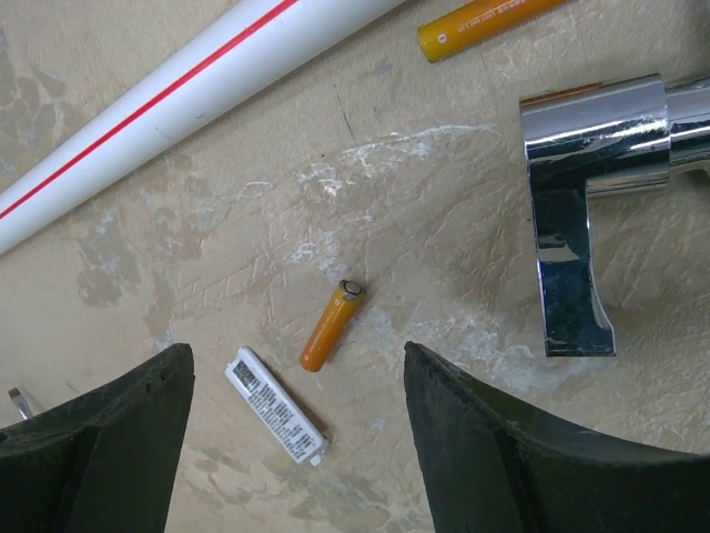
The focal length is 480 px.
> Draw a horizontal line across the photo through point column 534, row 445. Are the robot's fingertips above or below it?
above
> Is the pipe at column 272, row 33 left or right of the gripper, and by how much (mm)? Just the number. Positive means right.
-7
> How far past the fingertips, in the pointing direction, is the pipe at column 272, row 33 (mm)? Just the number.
61
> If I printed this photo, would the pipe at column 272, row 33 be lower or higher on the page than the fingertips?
higher
